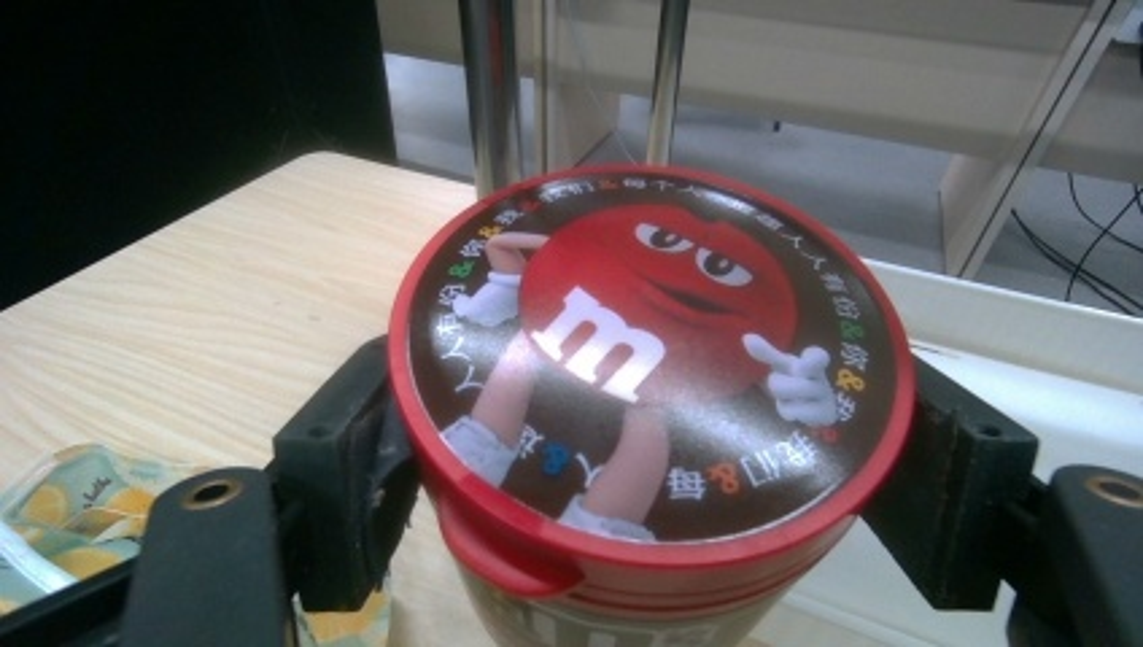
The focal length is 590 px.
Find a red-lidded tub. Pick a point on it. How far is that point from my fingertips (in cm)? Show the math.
Where the fingertips would meet: at (616, 357), depth ≈ 11.2 cm
Red-lidded tub: at (648, 349), depth ≈ 7.4 cm
Ahead = object depth − fingertip depth = 7.4 − 11.2 = -3.8 cm
Right of the fingertips ≈ 0.1 cm
Down from the fingertips ≈ -0.3 cm
Straight-line distance = √(ahead² + right² + down²) = √((-3.8)² + 0.1² + (-0.3)²) = 3.8 cm
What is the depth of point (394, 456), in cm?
7.5
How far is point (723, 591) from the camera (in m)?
0.062
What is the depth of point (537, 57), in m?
1.552
